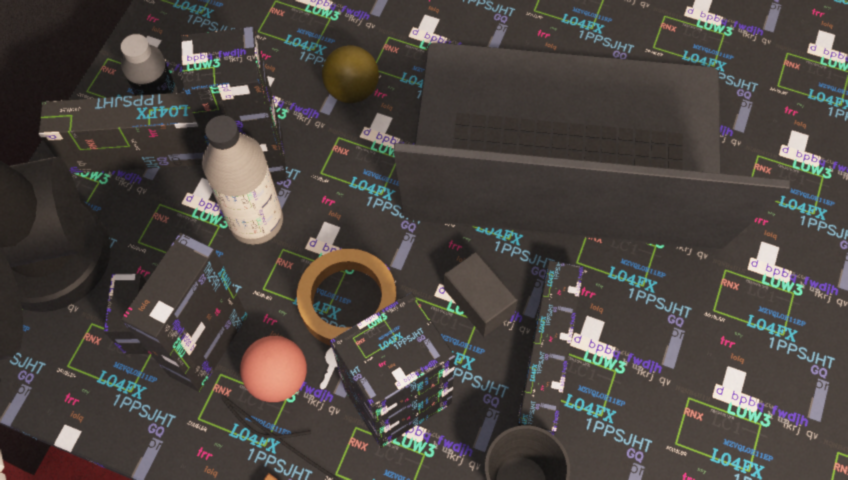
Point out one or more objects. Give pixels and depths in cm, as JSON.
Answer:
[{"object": "bottle", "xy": [145, 67], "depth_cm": 107.7}]

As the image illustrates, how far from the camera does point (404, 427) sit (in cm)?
95.9

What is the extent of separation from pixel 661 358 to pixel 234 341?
0.453 m

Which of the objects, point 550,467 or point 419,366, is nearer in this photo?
point 419,366

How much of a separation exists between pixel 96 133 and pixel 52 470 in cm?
95.6

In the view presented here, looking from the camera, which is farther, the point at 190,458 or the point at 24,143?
the point at 24,143

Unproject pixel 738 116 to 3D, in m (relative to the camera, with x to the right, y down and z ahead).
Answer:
(0.372, -0.146, 1.137)

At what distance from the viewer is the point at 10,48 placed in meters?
1.277

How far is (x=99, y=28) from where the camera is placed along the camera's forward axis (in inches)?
57.56

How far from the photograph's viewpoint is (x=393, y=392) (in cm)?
83.4

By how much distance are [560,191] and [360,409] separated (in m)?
0.289

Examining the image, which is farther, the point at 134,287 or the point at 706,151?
the point at 706,151

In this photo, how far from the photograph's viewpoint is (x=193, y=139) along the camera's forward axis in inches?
41.80

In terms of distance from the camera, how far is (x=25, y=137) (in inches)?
54.17

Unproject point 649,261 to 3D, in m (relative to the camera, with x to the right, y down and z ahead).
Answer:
(0.249, 0.024, 1.059)

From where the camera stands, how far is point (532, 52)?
1.163 metres

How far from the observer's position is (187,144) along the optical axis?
1.070 meters

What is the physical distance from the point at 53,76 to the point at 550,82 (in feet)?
2.402
